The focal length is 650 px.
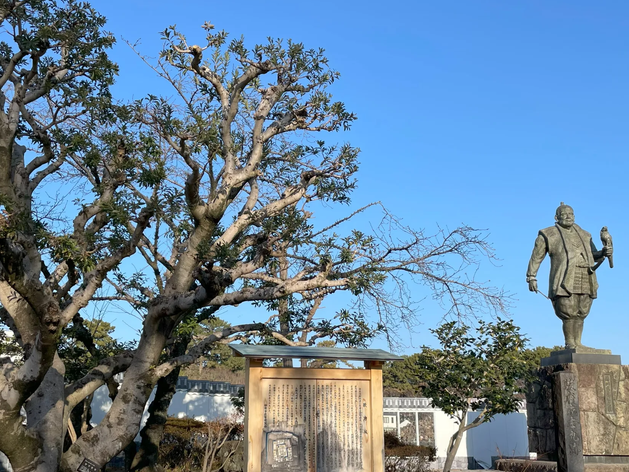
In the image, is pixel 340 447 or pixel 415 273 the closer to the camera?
pixel 340 447

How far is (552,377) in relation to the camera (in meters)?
11.3

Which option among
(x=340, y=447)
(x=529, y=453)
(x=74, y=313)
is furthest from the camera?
(x=529, y=453)

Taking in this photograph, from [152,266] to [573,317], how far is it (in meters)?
8.38

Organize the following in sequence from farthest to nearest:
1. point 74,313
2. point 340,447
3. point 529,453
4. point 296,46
1. point 529,453
2. point 296,46
3. point 74,313
4. point 340,447

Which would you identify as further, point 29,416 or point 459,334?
point 459,334

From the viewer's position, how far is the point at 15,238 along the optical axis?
6400 millimetres

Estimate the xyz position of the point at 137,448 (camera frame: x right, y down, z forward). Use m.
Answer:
(-3.35, 4.03, 12.10)

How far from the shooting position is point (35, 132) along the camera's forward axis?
28.0ft

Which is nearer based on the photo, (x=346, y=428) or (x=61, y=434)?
(x=346, y=428)

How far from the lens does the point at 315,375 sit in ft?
18.3

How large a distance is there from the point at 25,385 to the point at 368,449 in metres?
3.73

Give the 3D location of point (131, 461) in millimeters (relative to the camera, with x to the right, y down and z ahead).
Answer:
(-3092, 3818, 10805)

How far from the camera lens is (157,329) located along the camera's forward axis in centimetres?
794

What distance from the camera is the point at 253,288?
357 inches

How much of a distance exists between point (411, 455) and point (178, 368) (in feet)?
26.3

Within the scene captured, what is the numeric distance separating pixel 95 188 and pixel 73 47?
1.71 m

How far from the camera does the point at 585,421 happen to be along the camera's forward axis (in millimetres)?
11998

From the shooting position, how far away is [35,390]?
7.56 metres

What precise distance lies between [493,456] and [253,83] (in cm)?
1414

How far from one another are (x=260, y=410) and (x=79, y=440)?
3807 mm

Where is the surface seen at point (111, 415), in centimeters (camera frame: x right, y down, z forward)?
(-249, 221, 789)

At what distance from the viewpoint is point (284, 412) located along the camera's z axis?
5.38 meters
